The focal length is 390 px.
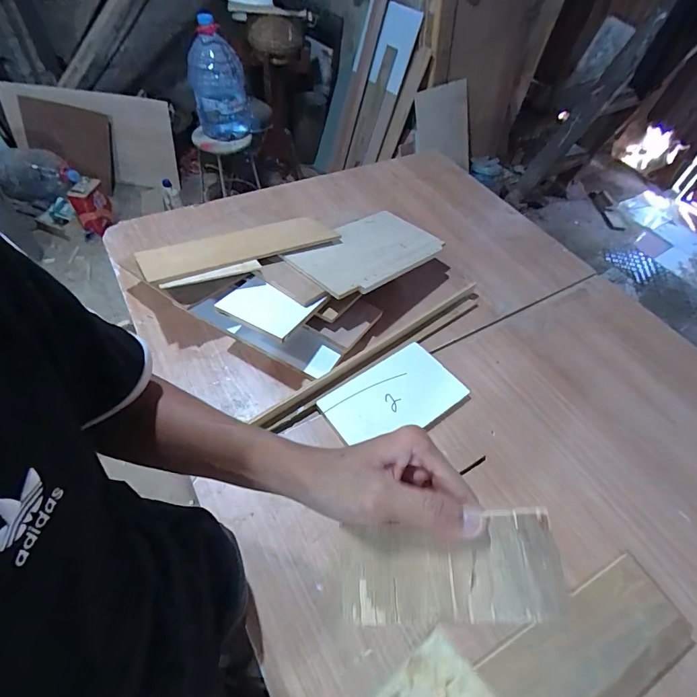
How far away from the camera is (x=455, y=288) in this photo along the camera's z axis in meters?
1.042

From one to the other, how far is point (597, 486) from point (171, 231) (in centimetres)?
117.1

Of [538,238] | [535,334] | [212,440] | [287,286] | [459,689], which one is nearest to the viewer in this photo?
[459,689]

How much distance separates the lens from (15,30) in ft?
6.224

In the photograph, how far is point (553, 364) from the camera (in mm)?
936

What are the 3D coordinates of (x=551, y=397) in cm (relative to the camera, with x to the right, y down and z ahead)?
(45.7, 11.0, 87.4)

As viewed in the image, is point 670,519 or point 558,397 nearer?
point 670,519

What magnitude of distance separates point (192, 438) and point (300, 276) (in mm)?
604

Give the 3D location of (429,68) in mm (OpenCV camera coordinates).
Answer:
(440, -1518, 2107)

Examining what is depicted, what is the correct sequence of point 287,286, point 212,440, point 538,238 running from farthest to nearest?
point 538,238 → point 287,286 → point 212,440

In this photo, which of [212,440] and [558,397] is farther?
[558,397]

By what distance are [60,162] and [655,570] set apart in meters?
2.638

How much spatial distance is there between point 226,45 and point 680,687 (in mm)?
2032

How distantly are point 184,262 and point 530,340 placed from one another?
0.843 m

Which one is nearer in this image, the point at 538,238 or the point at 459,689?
the point at 459,689

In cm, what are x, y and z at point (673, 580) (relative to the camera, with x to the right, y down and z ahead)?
(56.8, 40.7, 67.9)

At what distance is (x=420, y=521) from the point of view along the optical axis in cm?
22.4

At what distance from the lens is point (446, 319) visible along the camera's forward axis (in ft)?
3.189

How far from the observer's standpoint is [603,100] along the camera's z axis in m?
1.942

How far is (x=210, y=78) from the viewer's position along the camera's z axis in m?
1.552

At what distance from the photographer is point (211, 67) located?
1503 millimetres

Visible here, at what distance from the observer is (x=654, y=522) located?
728 millimetres

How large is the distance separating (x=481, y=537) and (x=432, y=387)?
0.627 meters
